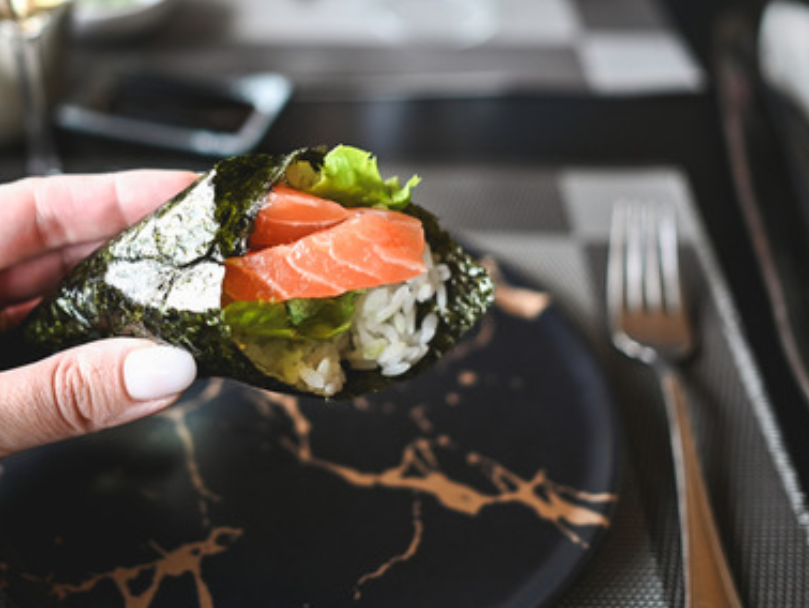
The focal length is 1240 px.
> Does a 10cm opening suffice to grasp the temaki roll across its width?
[A] No
[B] Yes
B
> Please estimate the real-world length of the temaki roll, taking its longest visible dimension.
[A] 1.5cm
[B] 5.9cm
[C] 11.6cm
[D] 2.9cm
C
> How far is the marble-patterned plate at pixel (313, 527) away from the cutlery at pixel (703, 551)?
[A] 5.0cm
[B] 2.4cm
[C] 10.3cm
C
